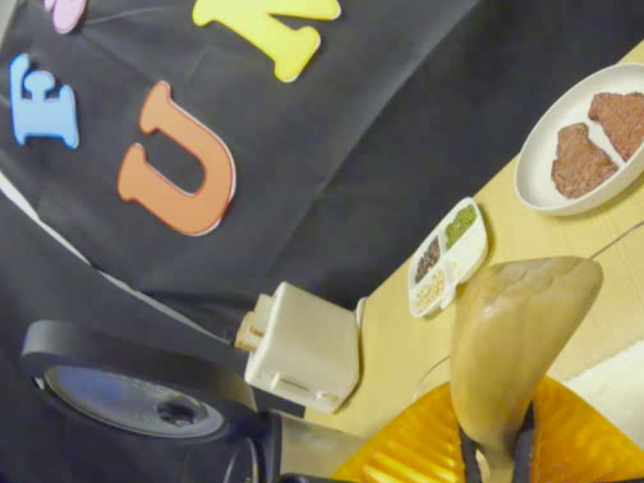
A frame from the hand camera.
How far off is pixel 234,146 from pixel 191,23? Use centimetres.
Roughly 32.3 cm.
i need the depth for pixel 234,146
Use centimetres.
Roughly 83.5 cm.
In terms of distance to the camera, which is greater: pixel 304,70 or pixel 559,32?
Pixel 304,70.
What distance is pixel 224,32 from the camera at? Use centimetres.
Roughly 71.8 cm.
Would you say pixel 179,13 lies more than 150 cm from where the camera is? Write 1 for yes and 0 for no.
0
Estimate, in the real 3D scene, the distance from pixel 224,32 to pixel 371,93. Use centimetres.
Roughly 34.9 cm.
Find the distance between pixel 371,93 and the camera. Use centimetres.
Roughly 68.6 cm.
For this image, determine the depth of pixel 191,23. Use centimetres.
Roughly 73.6 cm.
